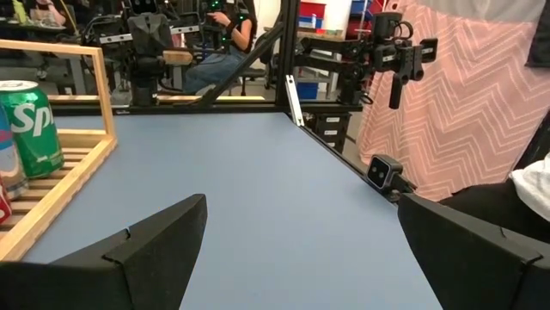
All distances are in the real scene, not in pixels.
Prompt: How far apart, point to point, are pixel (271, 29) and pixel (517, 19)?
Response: About 1505 millimetres, straight-line.

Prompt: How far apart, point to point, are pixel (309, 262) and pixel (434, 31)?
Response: About 1990 millimetres, straight-line.

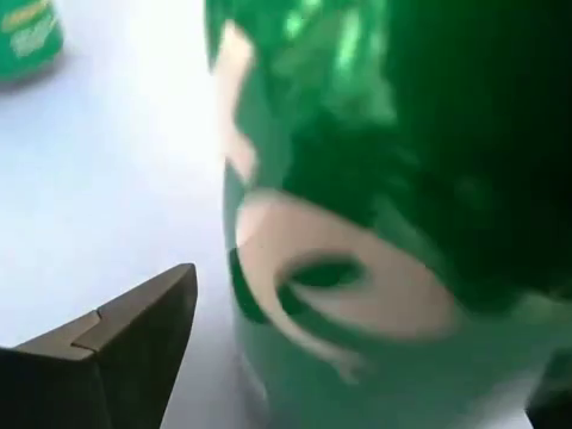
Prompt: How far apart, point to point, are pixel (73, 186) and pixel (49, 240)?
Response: About 27 millimetres, straight-line.

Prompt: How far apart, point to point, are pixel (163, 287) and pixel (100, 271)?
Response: About 52 millimetres, straight-line.

